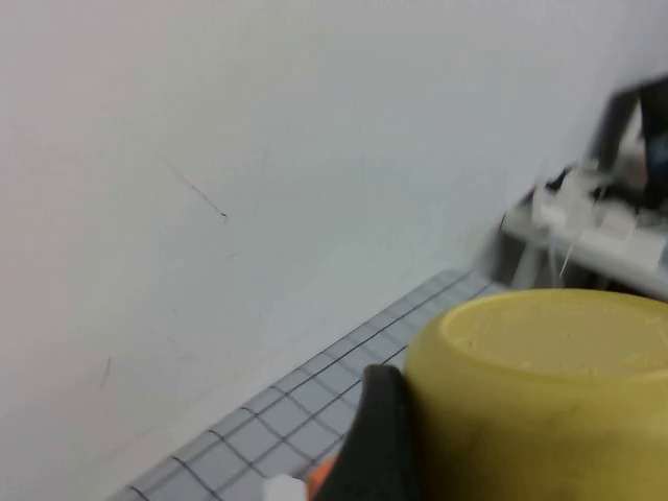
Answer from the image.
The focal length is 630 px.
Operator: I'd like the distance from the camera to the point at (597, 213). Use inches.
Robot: 50.0 in
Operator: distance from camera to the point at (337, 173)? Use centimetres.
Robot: 65.4 cm
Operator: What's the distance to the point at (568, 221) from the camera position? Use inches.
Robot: 48.2 in
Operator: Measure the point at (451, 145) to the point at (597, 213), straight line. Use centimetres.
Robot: 58.2 cm
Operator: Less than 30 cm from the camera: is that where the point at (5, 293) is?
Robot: No
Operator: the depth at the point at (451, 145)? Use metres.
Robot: 0.823 m
